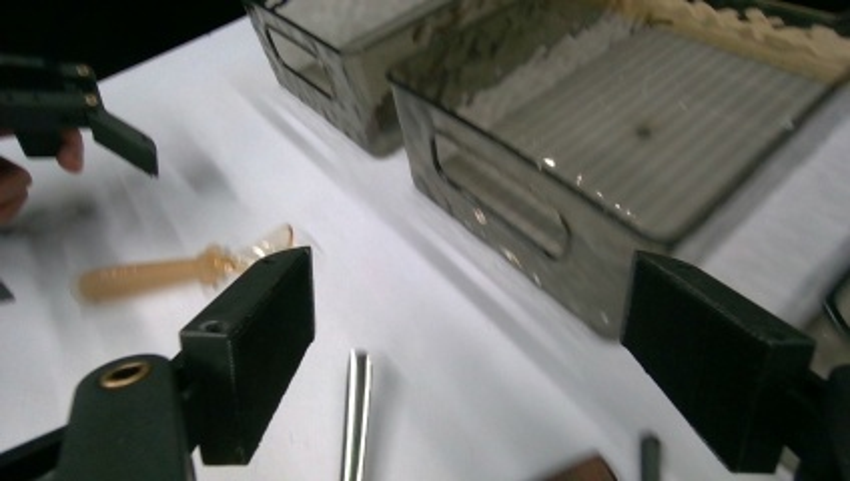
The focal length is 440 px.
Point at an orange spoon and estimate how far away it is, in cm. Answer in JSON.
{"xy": [171, 273], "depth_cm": 24.3}
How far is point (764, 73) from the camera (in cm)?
28.7
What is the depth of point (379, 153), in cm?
28.7
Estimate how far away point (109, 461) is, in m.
0.046
